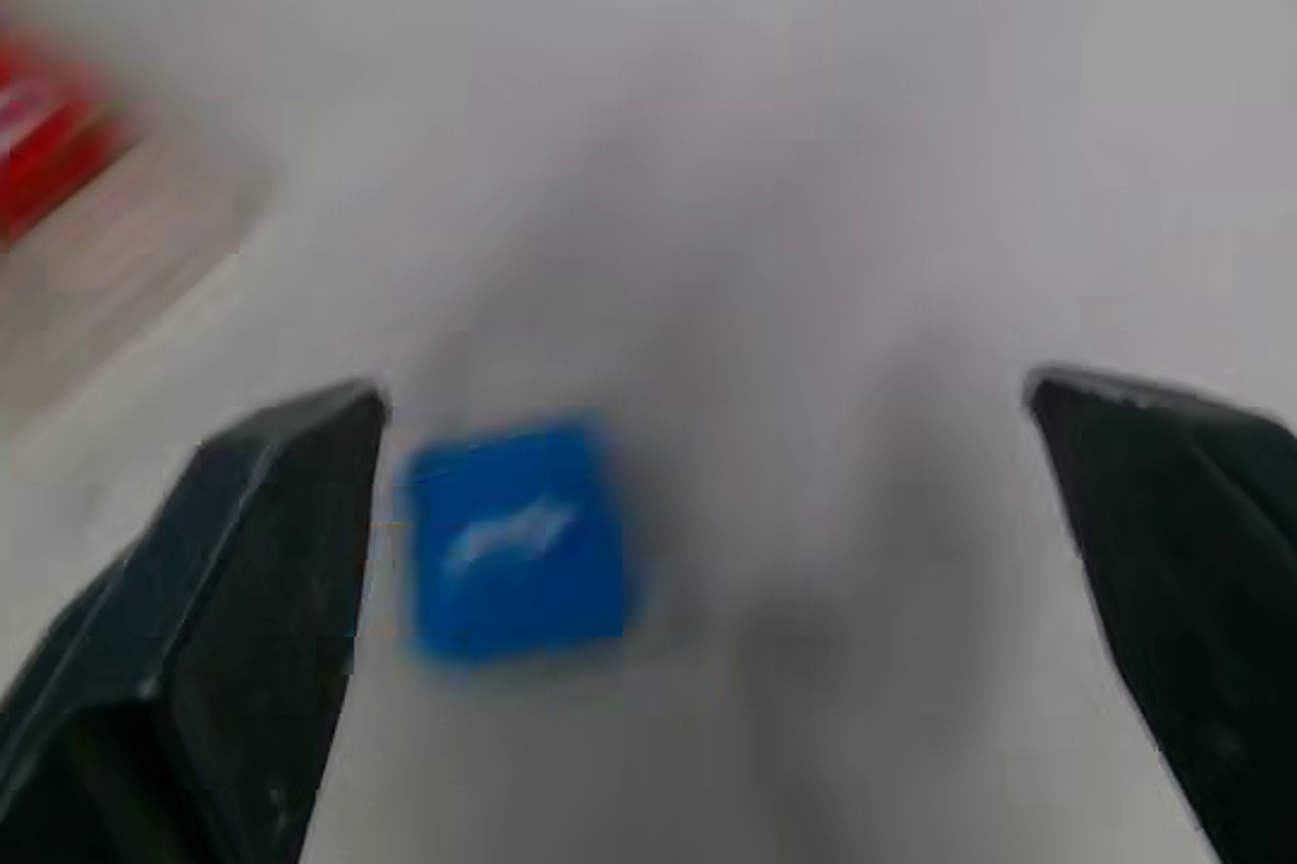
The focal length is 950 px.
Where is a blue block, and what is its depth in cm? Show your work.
Location: (518, 566)
Edges: (493, 439), (532, 651)
Span in the image = √((532 - 493)² + (651 - 439)²) = 216 px
Actual span ≈ 3.1 cm
Depth = focal length · actual span / span in the image = 950 · 3.1 / 216 = 13.6 cm
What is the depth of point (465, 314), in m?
0.160
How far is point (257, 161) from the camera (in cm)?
17.5
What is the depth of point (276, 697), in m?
0.069
